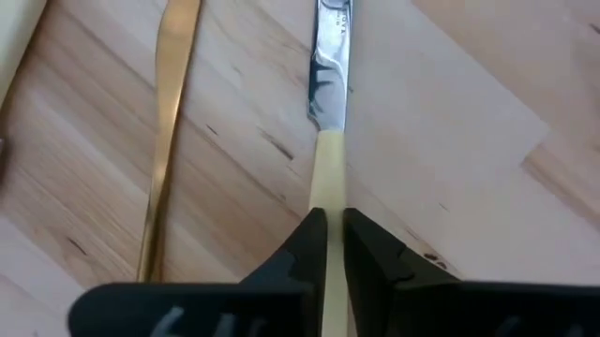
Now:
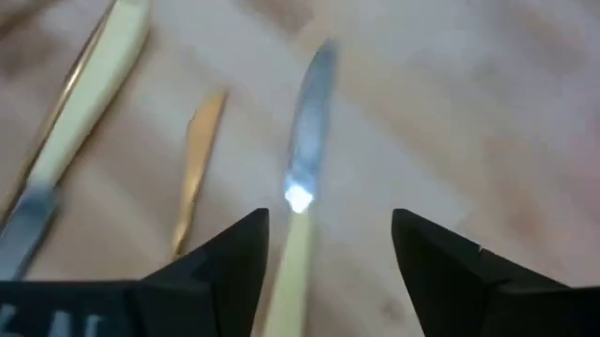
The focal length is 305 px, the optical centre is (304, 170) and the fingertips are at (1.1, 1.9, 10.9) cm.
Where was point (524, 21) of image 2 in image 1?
out of view
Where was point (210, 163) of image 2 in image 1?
[191, 77]
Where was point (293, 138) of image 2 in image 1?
[316, 36]
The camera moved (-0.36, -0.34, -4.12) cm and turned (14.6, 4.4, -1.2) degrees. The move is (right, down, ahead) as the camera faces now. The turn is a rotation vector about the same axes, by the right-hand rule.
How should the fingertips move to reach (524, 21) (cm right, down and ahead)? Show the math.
Match in image 1: out of view, so can't triangulate
Depth ≈ 21.3 cm
Right of the camera ≈ 15.6 cm
Down from the camera ≈ -10.5 cm
Offset = (right, down, depth) - fingertips = (15.6, -10.5, 21.3) - (1.1, 1.9, 10.9) = (14.5, -12.4, 10.4) cm
Between the fingers? no
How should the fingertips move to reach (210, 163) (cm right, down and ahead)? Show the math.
Match in image 1: (191, 77)
Lens distortion: small
Without the rotation = (191, 77) rotated by (-14.6, -4.4, 1.2) degrees = (170, 153)
Disparity in x = 170 - 210 = -40 px
Pixels from centre = 170 - 304 = -134 px
Depth = (focal length · move right - pixels from centre · move ahead) / disparity = (305 · (-0.36) - (-134) · (-4.12)) / (-40) = (-109.8 - 552.08) / (-40) = -661.88 / (-40) = 16.5 cm
Right of the camera = (x - centre x) · depth / focal length = (210 - 304) · 16.5 / 305 = -5.1 cm
Down from the camera = (y - centre y) · depth / focal length = (163 - 170) · 16.5 / 305 = -0.4 cm
Offset = (right, down, depth) - fingertips = (-5.1, -0.4, 16.5) - (1.1, 1.9, 10.9) = (-6.2, -2.3, 5.6) cm
Between the fingers? no
